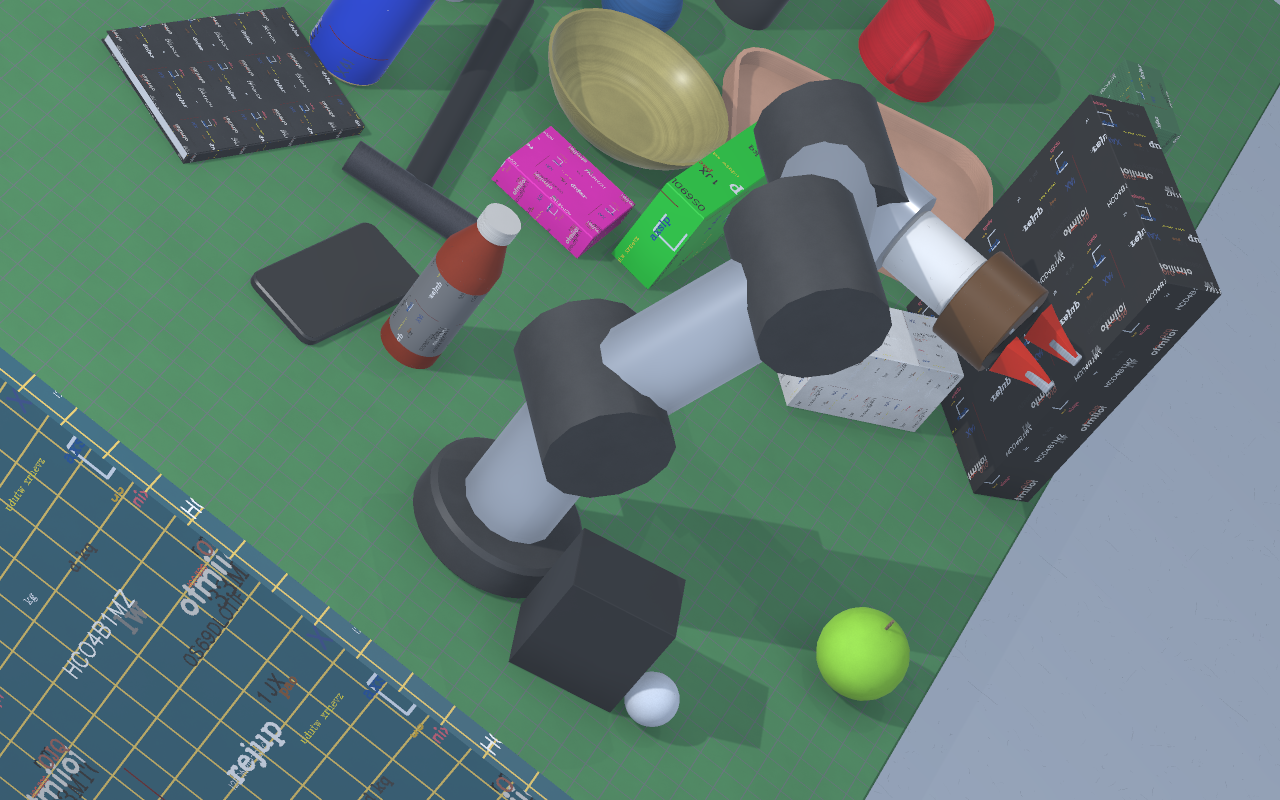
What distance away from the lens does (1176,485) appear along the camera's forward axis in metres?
5.135

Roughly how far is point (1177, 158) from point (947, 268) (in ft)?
2.850

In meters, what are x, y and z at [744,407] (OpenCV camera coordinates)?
(0.083, 0.006, 3.435)

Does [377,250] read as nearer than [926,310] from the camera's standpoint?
Yes

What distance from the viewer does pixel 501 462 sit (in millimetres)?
3114

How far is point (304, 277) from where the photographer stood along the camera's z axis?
3.248 m

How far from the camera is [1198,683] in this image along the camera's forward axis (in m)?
4.915

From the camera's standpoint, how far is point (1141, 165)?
11.268 ft

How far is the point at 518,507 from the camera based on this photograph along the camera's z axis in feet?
10.230

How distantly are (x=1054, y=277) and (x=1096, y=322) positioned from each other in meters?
0.070

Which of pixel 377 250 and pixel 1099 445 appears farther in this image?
pixel 1099 445

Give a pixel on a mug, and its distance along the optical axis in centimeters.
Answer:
(924, 44), 376.4 centimeters

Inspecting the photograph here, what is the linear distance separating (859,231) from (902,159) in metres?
0.747

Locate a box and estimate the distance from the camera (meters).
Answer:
(563, 191), 3.446 meters

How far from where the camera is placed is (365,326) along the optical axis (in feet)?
10.701

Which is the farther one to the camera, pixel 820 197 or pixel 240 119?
pixel 240 119

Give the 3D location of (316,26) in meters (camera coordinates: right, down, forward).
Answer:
(-0.256, -0.295, 3.433)

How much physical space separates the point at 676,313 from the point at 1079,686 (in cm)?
186.6

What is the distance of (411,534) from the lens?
10.314 ft
